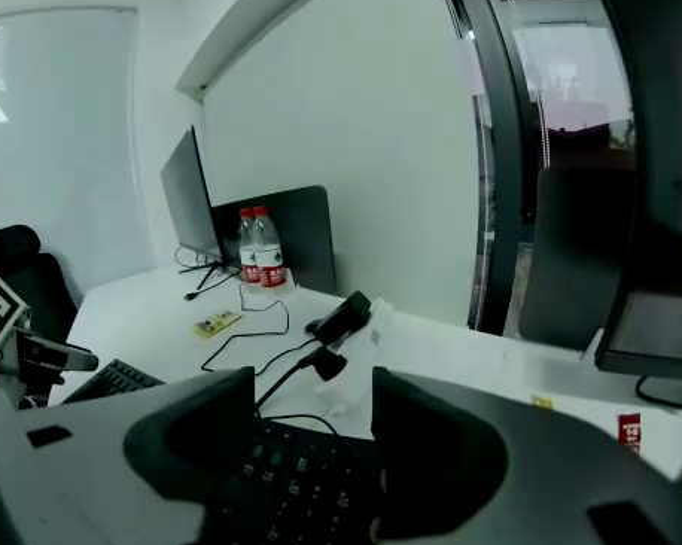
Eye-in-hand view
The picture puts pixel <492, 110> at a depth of 408 mm.
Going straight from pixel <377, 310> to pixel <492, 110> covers 528 mm.
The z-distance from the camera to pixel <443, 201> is 483 mm.
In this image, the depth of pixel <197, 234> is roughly 613 mm.
